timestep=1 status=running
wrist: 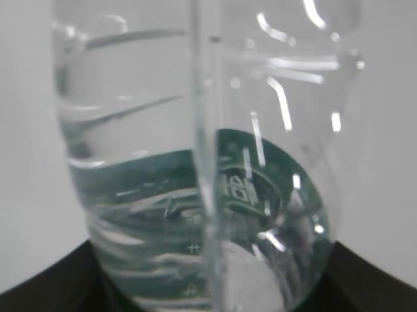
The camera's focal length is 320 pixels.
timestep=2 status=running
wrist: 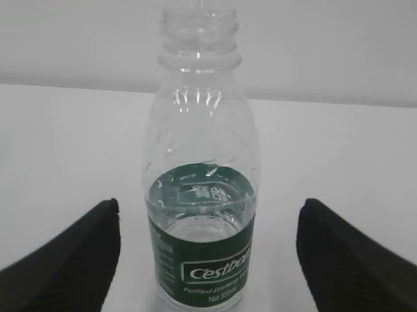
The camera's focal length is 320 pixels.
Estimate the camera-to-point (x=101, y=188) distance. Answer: Close to 303 millimeters.
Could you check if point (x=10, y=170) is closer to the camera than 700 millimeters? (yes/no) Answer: Yes
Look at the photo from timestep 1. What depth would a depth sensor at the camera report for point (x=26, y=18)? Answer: The depth is 269 millimeters.
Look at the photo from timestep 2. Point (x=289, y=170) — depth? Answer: Looks like 318 millimeters.
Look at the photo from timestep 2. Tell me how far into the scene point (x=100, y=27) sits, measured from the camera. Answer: Somewhere near 438 millimeters.
